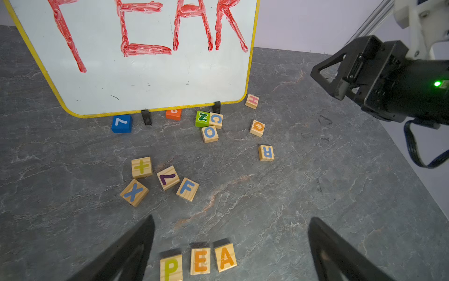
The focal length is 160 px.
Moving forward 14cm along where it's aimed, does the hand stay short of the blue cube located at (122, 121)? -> yes
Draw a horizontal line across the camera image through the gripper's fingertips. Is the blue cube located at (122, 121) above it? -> yes
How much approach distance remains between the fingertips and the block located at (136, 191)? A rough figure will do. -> 13cm
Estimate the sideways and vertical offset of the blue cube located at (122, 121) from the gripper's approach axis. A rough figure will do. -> 20cm left; 2cm down
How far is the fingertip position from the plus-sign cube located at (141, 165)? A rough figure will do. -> 23cm
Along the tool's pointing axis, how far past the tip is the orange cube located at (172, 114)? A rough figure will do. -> 26cm
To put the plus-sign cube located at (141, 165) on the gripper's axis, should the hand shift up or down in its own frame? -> down
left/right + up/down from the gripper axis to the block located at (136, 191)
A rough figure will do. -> 15cm left; 10cm down
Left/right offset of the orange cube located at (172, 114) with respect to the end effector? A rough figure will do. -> 12cm left
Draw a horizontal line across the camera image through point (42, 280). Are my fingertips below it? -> no
